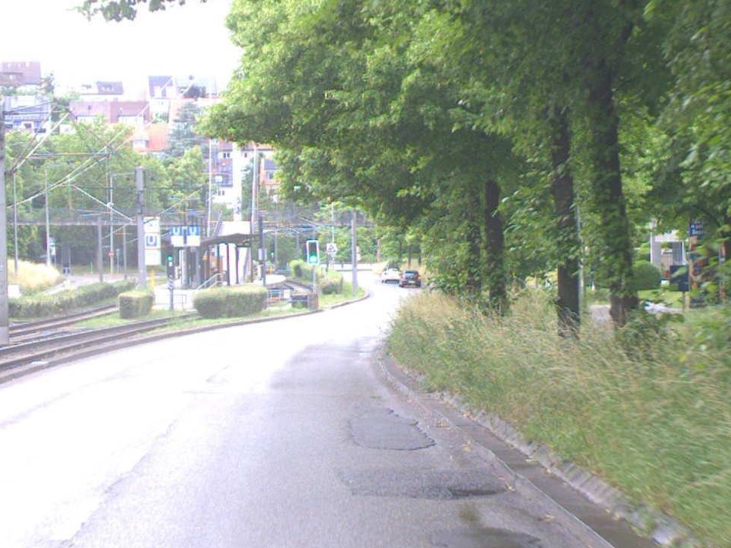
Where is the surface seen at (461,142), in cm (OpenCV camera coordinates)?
(148, -203, 4032)

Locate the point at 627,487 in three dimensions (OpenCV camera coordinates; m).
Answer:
(1.79, 1.46, 17.73)

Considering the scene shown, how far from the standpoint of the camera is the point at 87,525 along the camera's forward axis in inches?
659

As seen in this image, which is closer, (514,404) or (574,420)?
(574,420)

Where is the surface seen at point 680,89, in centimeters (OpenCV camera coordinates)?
(286, -166, 2358)

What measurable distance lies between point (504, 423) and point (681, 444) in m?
12.1

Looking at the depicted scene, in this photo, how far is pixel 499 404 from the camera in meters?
29.2

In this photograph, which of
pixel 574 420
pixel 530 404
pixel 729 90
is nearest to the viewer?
pixel 729 90

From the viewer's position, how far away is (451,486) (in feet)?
67.5

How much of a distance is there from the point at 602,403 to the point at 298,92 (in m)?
20.9

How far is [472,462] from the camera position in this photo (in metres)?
23.3

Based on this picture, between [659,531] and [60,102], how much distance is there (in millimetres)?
59054

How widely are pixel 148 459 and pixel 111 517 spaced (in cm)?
582

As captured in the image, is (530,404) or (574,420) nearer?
(574,420)

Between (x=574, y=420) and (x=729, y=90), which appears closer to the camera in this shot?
(x=729, y=90)

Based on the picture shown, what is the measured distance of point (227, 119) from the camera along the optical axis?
41.4m

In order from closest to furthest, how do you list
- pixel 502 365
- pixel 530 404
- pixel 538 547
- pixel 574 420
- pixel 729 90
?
1. pixel 538 547
2. pixel 729 90
3. pixel 574 420
4. pixel 530 404
5. pixel 502 365

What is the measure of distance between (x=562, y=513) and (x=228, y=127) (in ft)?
79.6

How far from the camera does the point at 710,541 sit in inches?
546

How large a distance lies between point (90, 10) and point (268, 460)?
181 inches

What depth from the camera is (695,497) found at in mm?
14956

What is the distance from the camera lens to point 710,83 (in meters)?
20.2

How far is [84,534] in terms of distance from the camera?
16.1 meters
